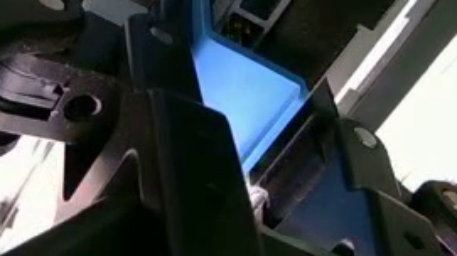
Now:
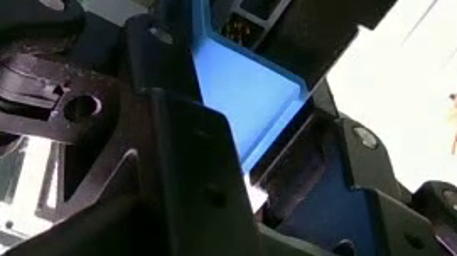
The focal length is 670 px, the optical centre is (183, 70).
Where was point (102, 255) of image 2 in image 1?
on the gripper
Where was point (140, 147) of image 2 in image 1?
on the gripper
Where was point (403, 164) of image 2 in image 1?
out of view
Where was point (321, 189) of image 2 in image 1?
on the gripper
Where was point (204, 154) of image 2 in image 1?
on the gripper
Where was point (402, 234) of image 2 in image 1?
on the gripper
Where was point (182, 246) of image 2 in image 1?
on the gripper
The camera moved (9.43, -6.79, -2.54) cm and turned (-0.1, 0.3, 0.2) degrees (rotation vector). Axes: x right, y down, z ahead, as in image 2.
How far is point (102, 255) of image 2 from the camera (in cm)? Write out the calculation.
In image 1: it moves with the camera, so can't triangulate
Estimated depth ≈ 7.7 cm
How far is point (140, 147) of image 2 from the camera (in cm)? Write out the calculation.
In image 1: it moves with the camera, so can't triangulate
Estimated depth ≈ 9.2 cm
